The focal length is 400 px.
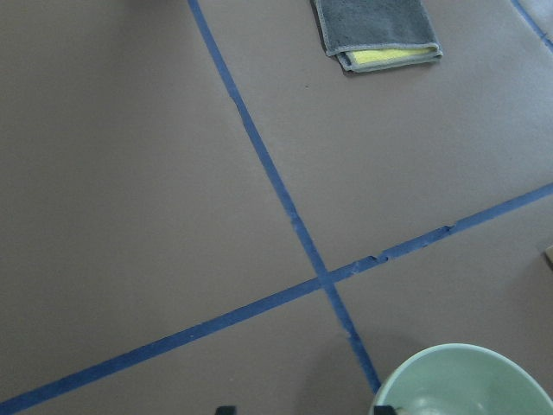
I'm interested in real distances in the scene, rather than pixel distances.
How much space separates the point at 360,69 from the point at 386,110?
0.052 meters

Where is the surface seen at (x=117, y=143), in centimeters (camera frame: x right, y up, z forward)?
(-13.7, 5.7, 34.8)

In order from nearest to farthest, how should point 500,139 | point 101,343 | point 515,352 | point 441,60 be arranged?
point 101,343 < point 515,352 < point 500,139 < point 441,60

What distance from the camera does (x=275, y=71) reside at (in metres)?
0.404

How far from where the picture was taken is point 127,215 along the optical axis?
324 mm

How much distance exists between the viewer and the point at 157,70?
38.4cm

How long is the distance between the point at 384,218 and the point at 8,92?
35.0cm

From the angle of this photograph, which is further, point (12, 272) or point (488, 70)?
point (488, 70)

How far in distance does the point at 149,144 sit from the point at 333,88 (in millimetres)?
188

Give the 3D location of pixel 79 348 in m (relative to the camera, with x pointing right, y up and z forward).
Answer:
(-0.139, -0.098, 0.282)

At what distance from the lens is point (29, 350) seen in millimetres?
277

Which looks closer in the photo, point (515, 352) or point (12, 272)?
point (12, 272)

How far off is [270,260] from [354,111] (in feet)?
0.580

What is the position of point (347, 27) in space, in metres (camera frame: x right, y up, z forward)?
(0.076, 0.195, 0.429)

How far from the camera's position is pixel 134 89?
37.2cm

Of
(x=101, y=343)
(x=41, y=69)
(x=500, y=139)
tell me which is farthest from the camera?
(x=500, y=139)

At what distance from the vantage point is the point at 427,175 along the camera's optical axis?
0.381m

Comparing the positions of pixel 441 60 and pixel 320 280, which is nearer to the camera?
pixel 320 280

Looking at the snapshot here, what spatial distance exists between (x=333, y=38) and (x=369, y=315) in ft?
0.931

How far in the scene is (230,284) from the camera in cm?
31.5

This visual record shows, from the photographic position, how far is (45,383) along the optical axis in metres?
0.271

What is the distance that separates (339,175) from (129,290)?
202 mm

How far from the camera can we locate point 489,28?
0.476 meters
